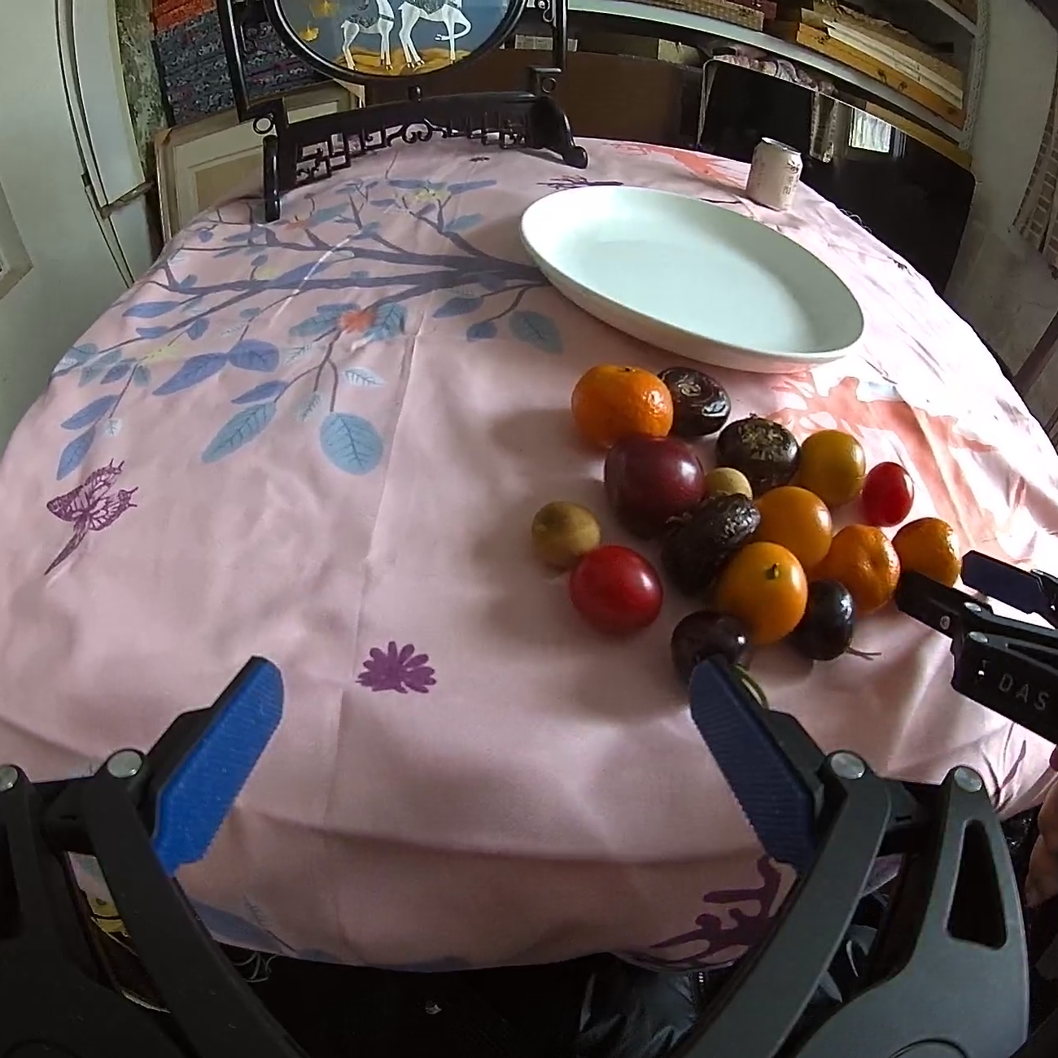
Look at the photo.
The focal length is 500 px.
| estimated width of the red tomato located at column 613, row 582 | 0.032 m. |
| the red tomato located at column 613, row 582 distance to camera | 0.158 m. |
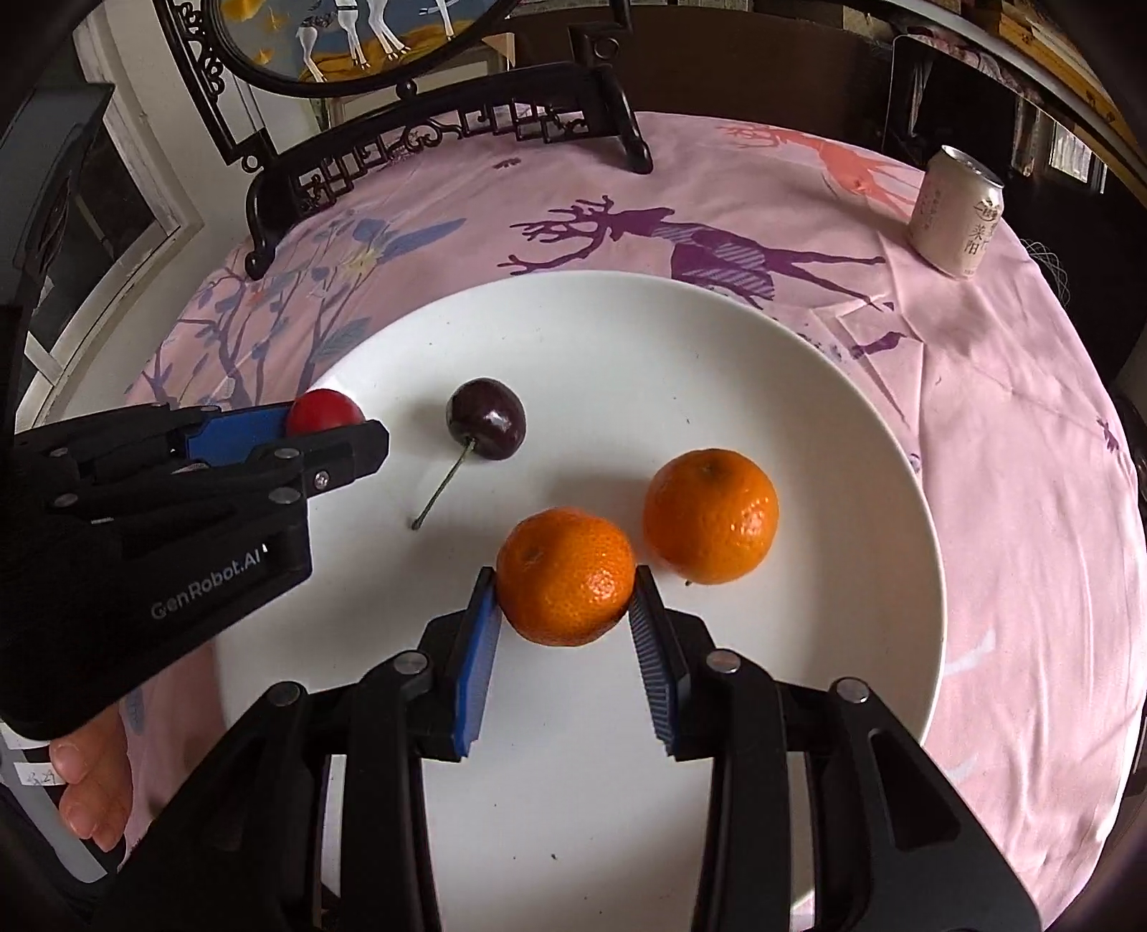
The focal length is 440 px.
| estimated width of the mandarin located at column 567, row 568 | 0.034 m. |
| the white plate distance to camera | 0.105 m. |
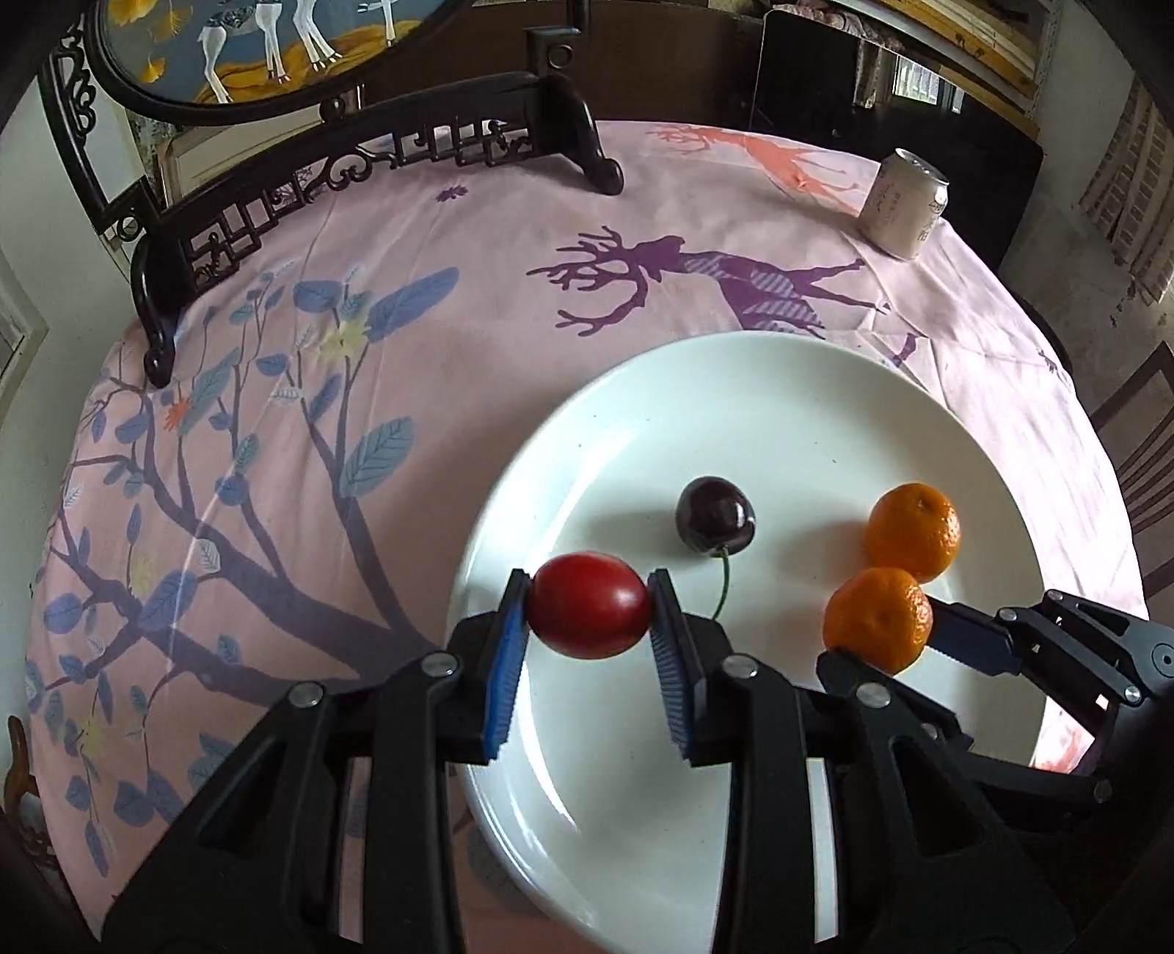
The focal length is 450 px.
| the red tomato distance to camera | 0.102 m. |
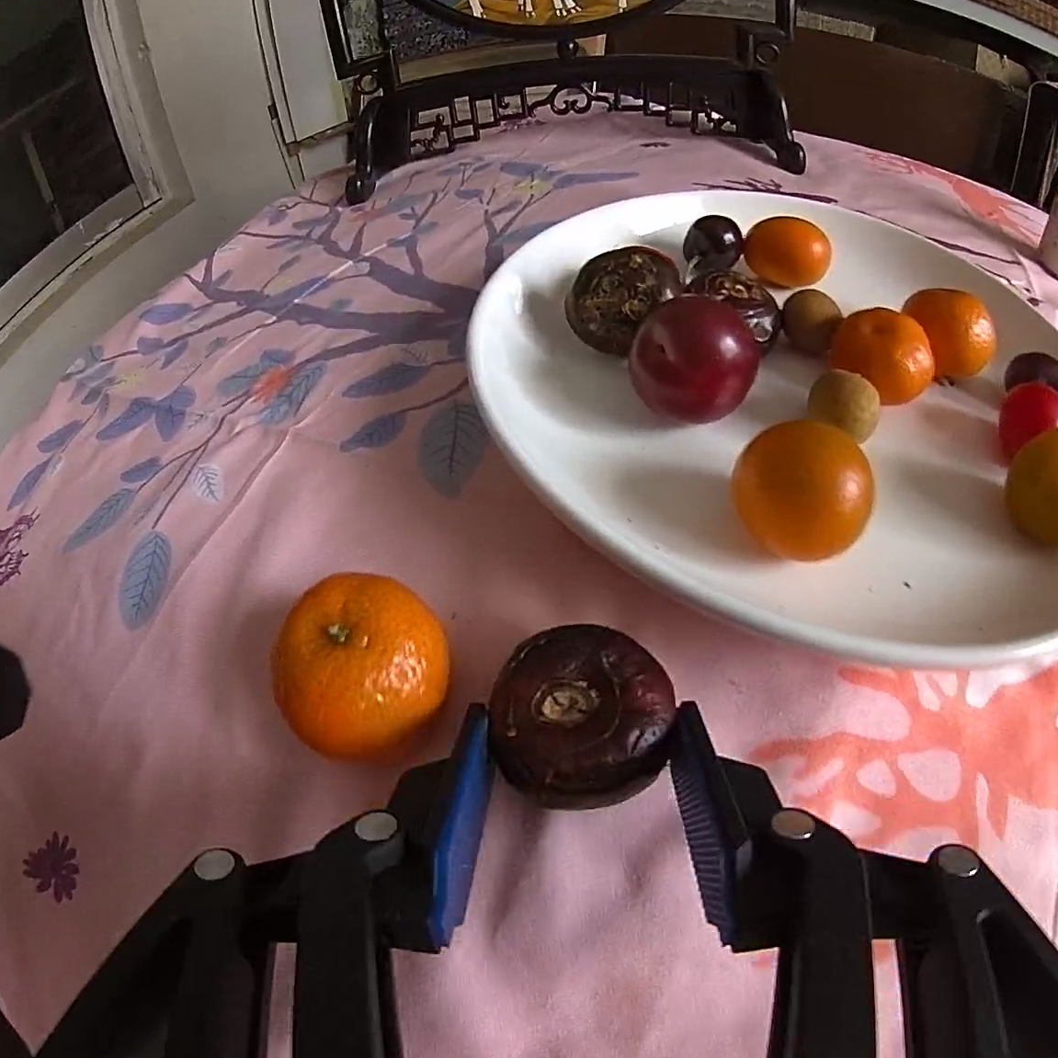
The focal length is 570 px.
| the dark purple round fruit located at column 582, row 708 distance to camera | 0.111 m. |
